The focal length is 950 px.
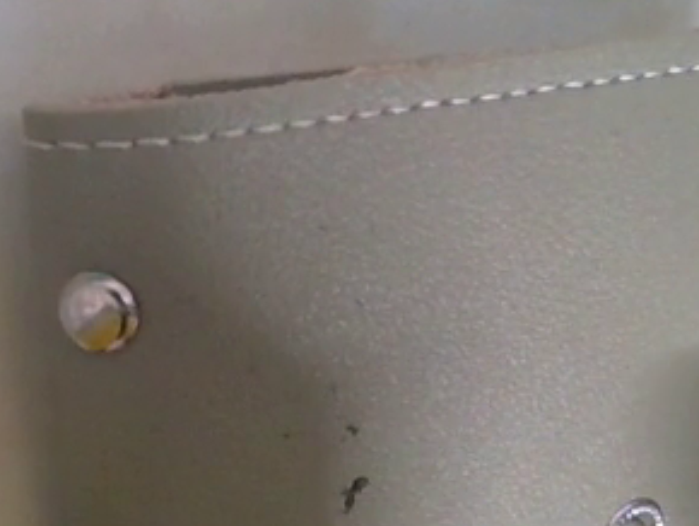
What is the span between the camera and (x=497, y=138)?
0.282 feet

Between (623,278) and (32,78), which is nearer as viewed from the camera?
(32,78)

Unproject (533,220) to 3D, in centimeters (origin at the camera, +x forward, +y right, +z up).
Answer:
(9.0, 1.6, 0.4)

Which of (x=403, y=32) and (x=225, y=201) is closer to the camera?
(x=225, y=201)

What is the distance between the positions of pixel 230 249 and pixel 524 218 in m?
0.03

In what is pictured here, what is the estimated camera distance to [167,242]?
0.07 meters

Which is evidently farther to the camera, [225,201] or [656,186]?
[656,186]

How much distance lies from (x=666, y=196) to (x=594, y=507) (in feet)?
0.11

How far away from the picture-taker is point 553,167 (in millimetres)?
90

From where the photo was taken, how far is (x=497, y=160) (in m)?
0.09

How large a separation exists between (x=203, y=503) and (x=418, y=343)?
0.02 m

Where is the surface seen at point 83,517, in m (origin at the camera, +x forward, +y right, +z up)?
(0.080, -0.023, -0.022)

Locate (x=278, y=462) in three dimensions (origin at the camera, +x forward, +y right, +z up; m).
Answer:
(0.083, -0.006, -0.017)

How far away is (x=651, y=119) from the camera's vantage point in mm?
95

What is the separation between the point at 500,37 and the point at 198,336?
0.162ft

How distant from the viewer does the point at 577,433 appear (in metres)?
0.10

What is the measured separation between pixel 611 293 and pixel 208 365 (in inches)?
1.68

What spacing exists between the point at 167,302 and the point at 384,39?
0.125 feet

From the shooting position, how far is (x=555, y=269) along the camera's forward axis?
9.3 cm

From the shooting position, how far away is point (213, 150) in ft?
0.24

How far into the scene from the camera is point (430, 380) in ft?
0.29
